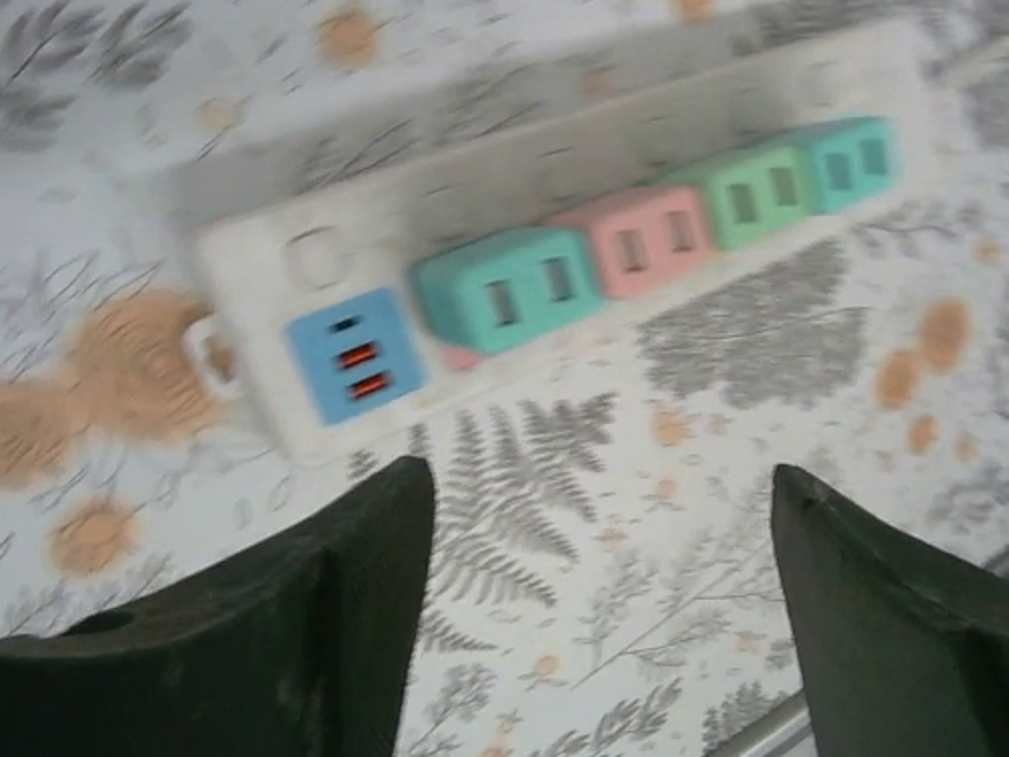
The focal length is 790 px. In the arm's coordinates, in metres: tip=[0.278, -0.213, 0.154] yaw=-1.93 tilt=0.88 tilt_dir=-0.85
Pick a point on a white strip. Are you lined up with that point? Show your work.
White strip: at (562, 130)
Going straight down, the gripper lands at: (420, 397)
Gap right in the picture ~ 0.050 m
Gap up in the picture ~ 0.086 m
Picture right, in the arm's axes = (cos(yaw), sin(yaw)) = (cos(-1.93), sin(-1.93)) = (-0.352, -0.936)
Picture up, in the arm's axes = (-sin(yaw), cos(yaw)) = (0.936, -0.352)
Move = gap right * picture right + gap up * picture up = 0.050 * (-0.352, -0.936) + 0.086 * (0.936, -0.352) = (0.063, -0.077) m
Target = tip + move = (0.278, -0.213) + (0.063, -0.077) = (0.341, -0.290) m
Length of the move = sqrt(0.063**2 + (-0.077)**2) = 0.099 m
Lined up (within 0.02 m)? 0.099 >= 0.02, so no
